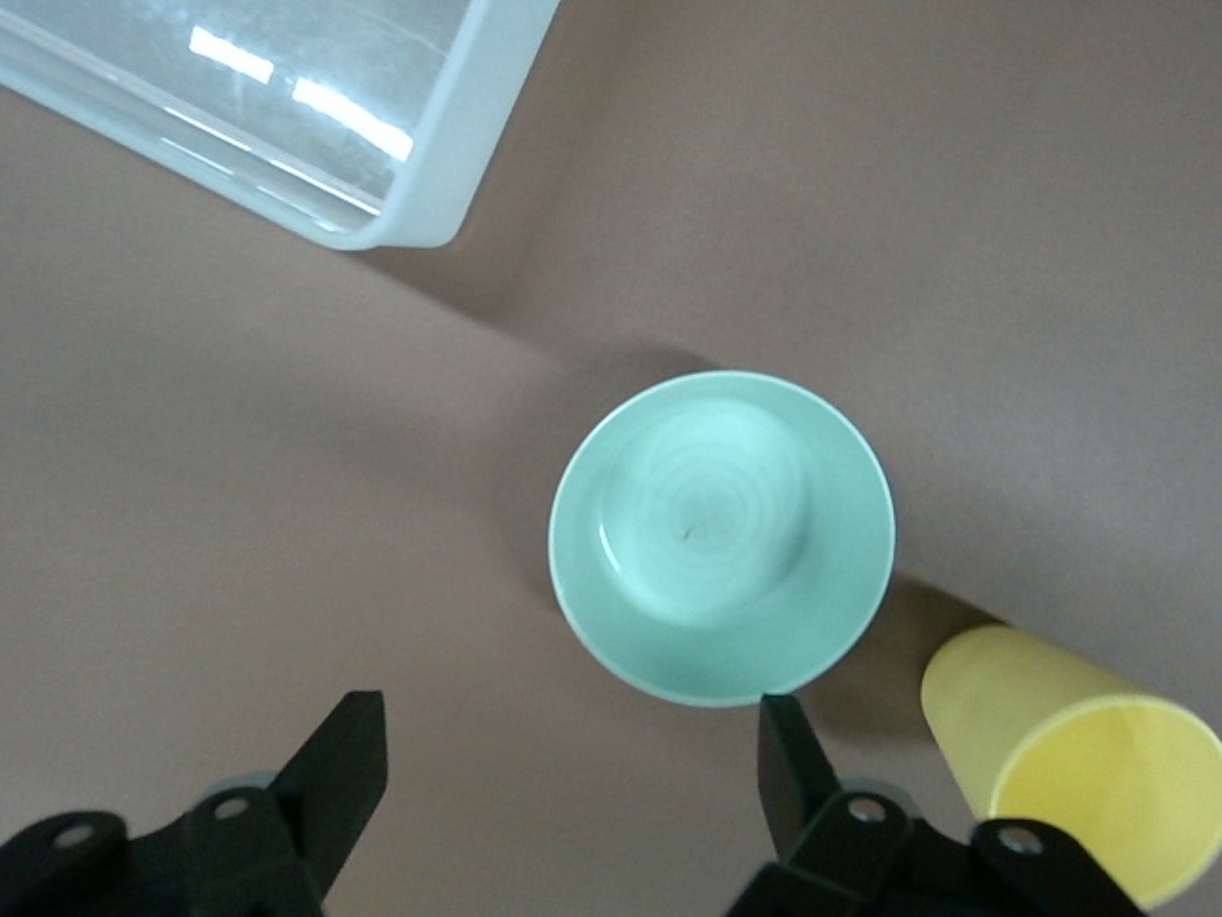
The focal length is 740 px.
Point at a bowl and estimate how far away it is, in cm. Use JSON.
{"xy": [722, 530], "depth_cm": 30.0}
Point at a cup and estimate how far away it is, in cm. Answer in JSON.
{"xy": [1121, 778], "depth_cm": 26.8}
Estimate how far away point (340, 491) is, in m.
0.299
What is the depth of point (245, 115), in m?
0.272
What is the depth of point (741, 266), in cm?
28.3
